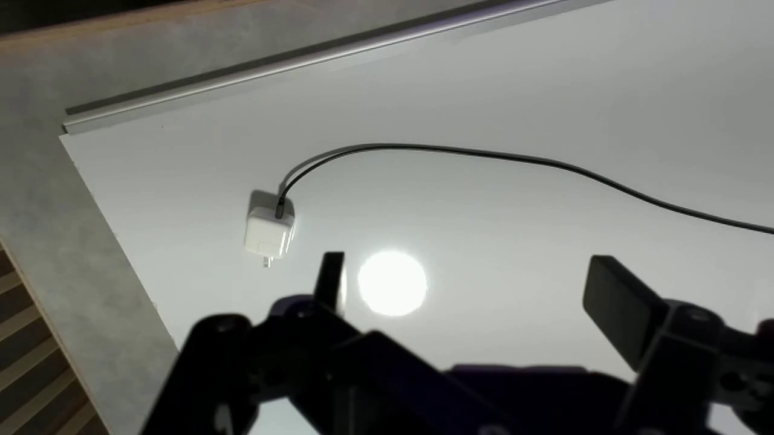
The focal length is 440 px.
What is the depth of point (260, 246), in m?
0.468
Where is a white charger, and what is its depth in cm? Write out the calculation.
Pixel: (269, 231)
Endpoints: (262, 256), (275, 210)
Size in pixels = sqrt((275 - 262)**2 + (256 - 210)**2) = 48 px
True size ~ 5.1 cm
Distance from the camera = focal length * true size / size in pixels = 440 * 5.1 / 48 = 46.8 cm
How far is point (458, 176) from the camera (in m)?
0.460
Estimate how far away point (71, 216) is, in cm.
49.2
